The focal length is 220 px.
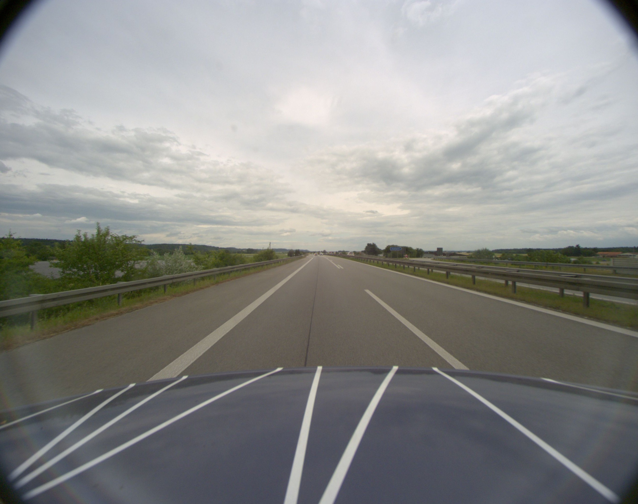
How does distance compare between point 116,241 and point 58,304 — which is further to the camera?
point 116,241

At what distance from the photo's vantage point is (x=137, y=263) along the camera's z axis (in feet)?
43.5

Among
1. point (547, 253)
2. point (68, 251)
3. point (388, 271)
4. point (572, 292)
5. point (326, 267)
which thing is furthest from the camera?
point (547, 253)

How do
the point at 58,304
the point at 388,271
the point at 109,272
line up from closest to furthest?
the point at 58,304 → the point at 109,272 → the point at 388,271

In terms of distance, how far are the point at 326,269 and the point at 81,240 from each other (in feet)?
53.8

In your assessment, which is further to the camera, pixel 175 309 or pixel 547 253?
pixel 547 253

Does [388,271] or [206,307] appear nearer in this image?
[206,307]

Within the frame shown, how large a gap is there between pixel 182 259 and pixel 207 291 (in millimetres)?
7486

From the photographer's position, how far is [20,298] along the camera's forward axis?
7.17 m

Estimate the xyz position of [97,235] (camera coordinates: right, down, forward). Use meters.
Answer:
(-10.20, -0.88, 10.26)

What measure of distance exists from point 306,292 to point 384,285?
13.1 ft

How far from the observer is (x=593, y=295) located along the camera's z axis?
5.05 metres

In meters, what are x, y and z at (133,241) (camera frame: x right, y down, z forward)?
(-10.00, -0.70, 12.00)

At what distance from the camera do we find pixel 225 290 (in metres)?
10.3

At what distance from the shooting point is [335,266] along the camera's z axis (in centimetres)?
2478

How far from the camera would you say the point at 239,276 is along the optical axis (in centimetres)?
1465

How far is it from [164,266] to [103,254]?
4.59m

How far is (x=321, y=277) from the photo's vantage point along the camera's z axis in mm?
14654

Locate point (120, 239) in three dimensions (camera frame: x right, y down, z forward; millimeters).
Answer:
(-9876, -743, 11107)

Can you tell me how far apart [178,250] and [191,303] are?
10750mm

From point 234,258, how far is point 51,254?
500 inches

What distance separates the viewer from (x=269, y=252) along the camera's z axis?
38107 mm

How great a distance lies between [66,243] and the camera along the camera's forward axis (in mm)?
9786
